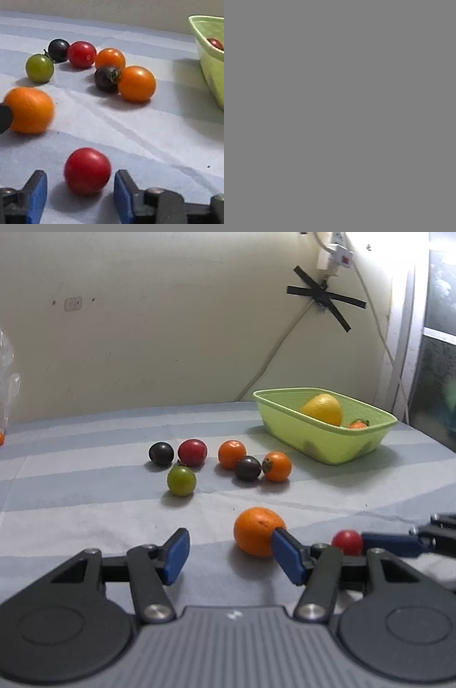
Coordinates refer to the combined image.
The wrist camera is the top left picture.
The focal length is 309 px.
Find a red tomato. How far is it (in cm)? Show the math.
Pixel: (87, 171)
Endpoints: (66, 159), (105, 184)
Span in pixels = √((105 − 66)² + (184 − 159)²) = 46 px
Actual span ≈ 2.3 cm
Distance from the camera = focal length × actual span / span in pixels = 309 × 2.3 / 46 = 15.4 cm
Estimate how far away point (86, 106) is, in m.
0.248
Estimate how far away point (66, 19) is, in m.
0.562
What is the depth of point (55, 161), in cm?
18.9
